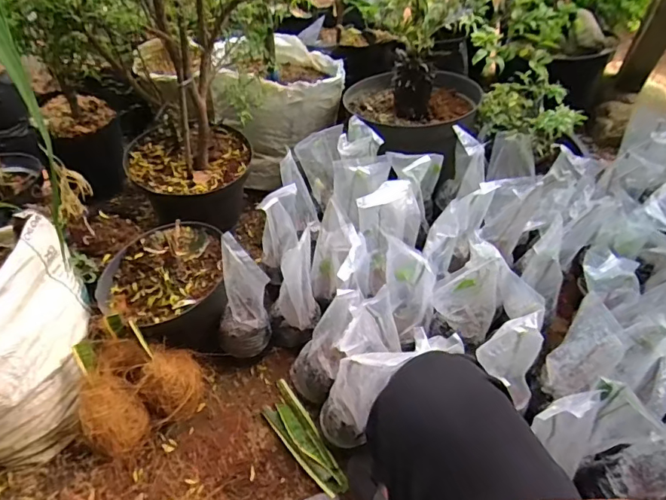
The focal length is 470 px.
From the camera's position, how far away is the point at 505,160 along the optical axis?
103.2 centimetres

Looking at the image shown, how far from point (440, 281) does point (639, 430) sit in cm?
37.4

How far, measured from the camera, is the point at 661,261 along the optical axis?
0.896 meters

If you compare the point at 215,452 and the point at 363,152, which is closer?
the point at 215,452

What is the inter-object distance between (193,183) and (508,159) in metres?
0.684

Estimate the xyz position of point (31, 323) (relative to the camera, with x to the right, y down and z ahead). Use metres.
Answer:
(-0.455, 0.111, 0.712)

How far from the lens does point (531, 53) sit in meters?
1.104

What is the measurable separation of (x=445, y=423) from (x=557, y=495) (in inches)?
3.72

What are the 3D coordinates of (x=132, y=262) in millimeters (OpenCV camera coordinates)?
(-379, 24, 894)

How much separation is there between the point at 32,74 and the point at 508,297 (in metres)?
1.500

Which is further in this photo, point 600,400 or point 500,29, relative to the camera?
point 500,29

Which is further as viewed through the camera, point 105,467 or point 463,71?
point 463,71

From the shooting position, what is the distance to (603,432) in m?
0.650

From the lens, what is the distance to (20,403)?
2.316 ft

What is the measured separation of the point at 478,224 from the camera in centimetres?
89.8

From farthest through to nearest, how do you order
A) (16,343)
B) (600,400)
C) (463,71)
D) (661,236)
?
(463,71), (661,236), (16,343), (600,400)

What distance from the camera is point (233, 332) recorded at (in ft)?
2.704

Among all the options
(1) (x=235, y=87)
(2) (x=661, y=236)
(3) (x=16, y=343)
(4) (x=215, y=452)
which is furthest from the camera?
(1) (x=235, y=87)

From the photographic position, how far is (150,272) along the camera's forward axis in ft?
2.902

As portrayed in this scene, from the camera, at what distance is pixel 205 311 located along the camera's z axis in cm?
81.9

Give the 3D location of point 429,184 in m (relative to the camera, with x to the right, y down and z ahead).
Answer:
(0.217, -0.147, 1.056)

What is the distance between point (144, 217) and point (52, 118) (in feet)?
1.036

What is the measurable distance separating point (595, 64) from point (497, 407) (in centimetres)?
142.5
